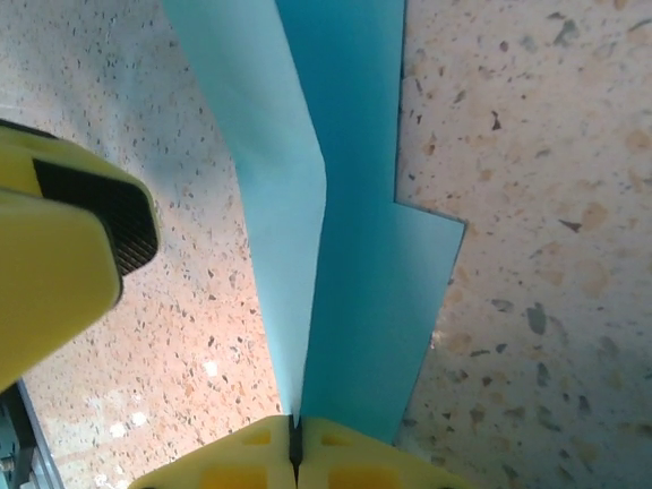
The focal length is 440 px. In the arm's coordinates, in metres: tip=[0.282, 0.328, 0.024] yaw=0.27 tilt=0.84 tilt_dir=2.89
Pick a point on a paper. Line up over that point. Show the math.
Paper: at (358, 226)
Where the gripper would land: (342, 420)
Offset right in the image ≈ 0.004 m
Offset up in the image ≈ 0.045 m
Image right, in the arm's axes = (cos(yaw), sin(yaw)) = (cos(0.27), sin(0.27)) = (0.964, 0.267)
Image up, in the arm's axes = (-sin(yaw), cos(yaw)) = (-0.267, 0.964)
Move = offset right × image right + offset up × image up = 0.004 × (0.964, 0.267) + 0.045 × (-0.267, 0.964) = (-0.008, 0.044) m
Target = tip + move = (0.282, 0.328) + (-0.008, 0.044) = (0.274, 0.372) m
Length of the move = √((-0.008)² + 0.044²) = 0.045 m
Lined up to begin with (within 0.02 m)? 0.045 ≥ 0.02, so no
